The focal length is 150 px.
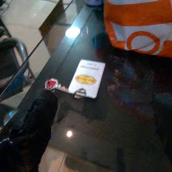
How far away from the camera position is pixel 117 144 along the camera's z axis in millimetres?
205

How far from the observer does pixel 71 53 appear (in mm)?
309

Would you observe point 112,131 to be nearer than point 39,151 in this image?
No

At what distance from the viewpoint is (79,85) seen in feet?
0.83

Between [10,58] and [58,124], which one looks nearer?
[58,124]

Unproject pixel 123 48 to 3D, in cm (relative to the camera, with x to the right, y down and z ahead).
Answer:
(7.6, -7.5, 28.6)

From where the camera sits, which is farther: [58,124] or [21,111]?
[58,124]

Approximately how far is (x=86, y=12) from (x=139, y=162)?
370 mm

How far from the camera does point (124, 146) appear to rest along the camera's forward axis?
204 mm

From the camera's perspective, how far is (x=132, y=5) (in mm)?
220

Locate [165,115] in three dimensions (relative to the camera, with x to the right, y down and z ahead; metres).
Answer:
(0.046, 0.017, 0.081)

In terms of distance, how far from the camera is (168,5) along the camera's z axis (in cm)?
19.2

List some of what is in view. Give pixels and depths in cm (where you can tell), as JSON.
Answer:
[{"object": "dark glossy tabletop", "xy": [129, 107]}, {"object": "keys", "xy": [62, 87], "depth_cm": 26.1}, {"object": "white rectangular tag", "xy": [87, 77], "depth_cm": 26.0}]

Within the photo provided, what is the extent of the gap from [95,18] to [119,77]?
0.20 metres

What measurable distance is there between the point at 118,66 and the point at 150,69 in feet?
0.20

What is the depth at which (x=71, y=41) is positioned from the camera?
0.33 m

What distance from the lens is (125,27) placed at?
25.4 centimetres

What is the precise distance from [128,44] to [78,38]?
121 millimetres
